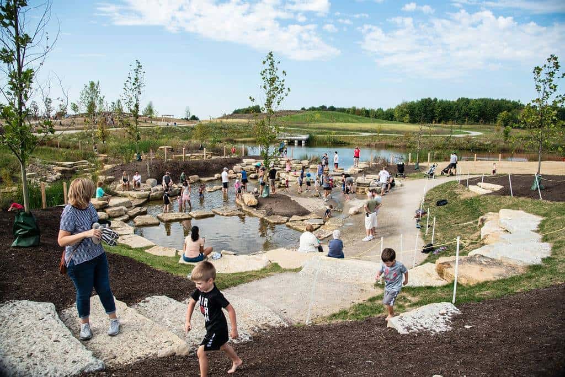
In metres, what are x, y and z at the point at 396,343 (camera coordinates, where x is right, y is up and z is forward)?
(1.57, -2.12, 5.12)

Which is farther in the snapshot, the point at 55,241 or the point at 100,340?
the point at 55,241

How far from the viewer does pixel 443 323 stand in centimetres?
561

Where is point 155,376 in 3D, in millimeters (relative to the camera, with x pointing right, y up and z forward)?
(-1419, -2111, 4199)

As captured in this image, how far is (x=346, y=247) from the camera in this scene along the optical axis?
513 inches

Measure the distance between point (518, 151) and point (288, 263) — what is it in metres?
46.2

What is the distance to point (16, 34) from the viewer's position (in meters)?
7.89

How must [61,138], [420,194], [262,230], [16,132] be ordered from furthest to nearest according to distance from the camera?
[61,138] → [420,194] → [262,230] → [16,132]

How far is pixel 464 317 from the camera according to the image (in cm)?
579

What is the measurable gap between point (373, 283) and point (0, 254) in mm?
7568

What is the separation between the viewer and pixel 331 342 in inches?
210

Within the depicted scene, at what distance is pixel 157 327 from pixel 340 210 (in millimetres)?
14315

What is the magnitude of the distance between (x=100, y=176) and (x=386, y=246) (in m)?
19.2

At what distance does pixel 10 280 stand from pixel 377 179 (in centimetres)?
2091

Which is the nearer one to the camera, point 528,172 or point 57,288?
point 57,288

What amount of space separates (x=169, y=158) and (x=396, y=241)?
24.9 m

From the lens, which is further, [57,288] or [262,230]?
[262,230]

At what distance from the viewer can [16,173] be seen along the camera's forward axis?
2080 cm

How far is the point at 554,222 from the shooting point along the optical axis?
10727mm

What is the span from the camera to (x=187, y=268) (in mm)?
9156

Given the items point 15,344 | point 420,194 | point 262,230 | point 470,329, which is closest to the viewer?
point 15,344

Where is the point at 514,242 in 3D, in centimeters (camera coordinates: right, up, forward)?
(588, -138, 949)

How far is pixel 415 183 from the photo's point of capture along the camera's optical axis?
77.7 ft
